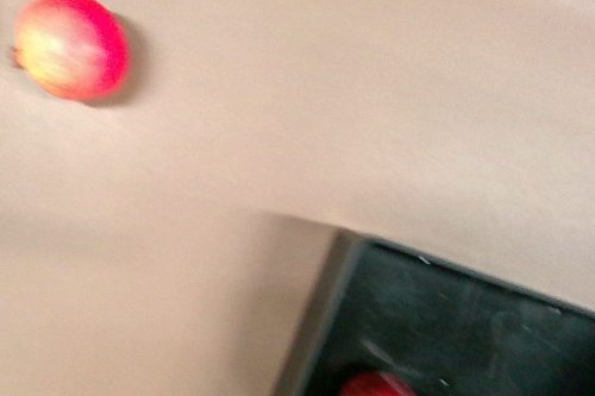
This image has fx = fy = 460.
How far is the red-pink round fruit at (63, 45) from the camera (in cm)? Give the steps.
Physical size ~ 8.0 cm
Edge pixels: (15, 43), (129, 49)
Size in the image = sqrt((129 - 15)**2 + (49 - 43)**2) = 114 px
Depth = focal length * physical size / size in the image = 460 * 8.0 / 114 = 32.3 cm
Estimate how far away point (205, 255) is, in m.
0.419
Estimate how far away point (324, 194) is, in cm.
40.3
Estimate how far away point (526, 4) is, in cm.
36.4
